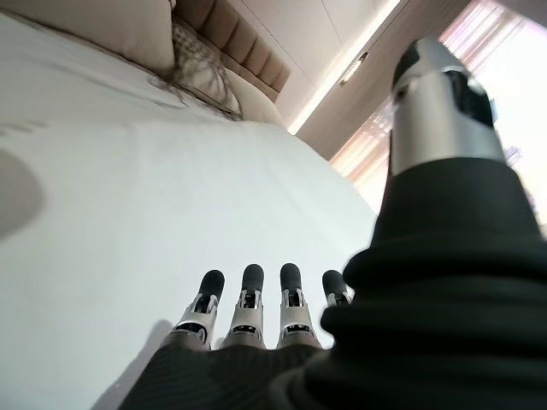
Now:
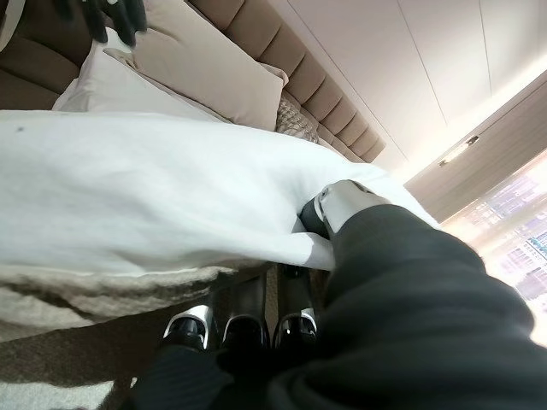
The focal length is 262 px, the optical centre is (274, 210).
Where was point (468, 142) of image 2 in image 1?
[360, 58]
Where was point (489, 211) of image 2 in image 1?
[383, 122]
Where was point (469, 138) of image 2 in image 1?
[361, 55]
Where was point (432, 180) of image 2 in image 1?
[336, 101]
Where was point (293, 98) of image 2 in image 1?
[187, 24]
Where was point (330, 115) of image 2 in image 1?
[231, 41]
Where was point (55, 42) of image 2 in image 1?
out of view
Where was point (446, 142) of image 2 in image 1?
[343, 61]
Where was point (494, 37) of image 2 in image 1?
out of view
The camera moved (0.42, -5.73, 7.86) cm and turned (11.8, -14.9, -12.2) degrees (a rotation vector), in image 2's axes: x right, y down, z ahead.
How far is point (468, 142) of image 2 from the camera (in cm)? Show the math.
Same point in image 1: (360, 58)
Lens distortion: small
With the camera's turn undone = (360, 58) rotated by (-11.8, 14.9, 12.2) degrees = (460, 137)
Disparity in x = 460 - 468 = -8 px, too small to triangulate
Depth by eye ≈ 232.4 cm
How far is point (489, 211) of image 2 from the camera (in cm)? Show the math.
Same point in image 1: (383, 122)
Lens distortion: small
With the camera's turn undone = (383, 122) rotated by (-11.8, 14.9, 12.2) degrees = (481, 205)
Disparity in x = 481 - 489 = -8 px, too small to triangulate
Depth by eye ≈ 223.8 cm
